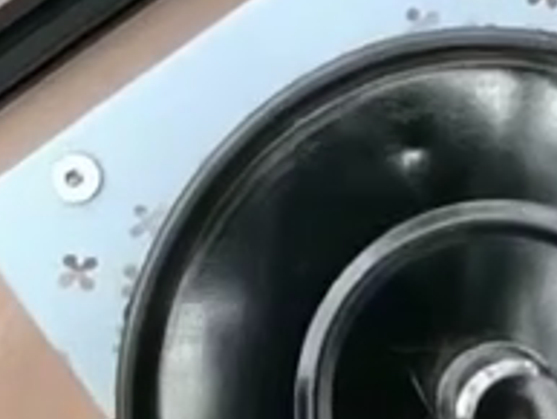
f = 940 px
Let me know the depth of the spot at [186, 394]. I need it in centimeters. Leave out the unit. 9.0
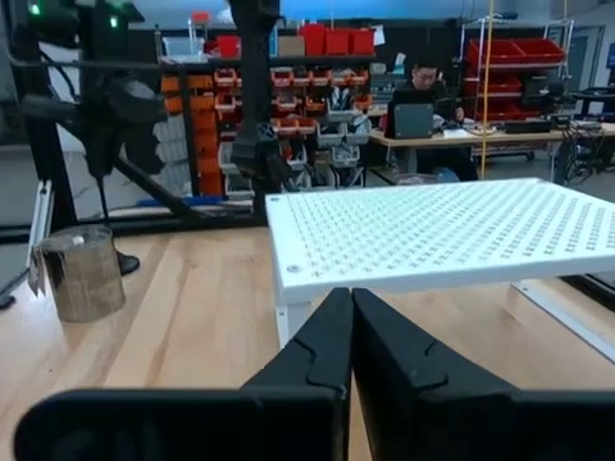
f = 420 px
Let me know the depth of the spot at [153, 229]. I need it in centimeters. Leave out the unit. 75.2
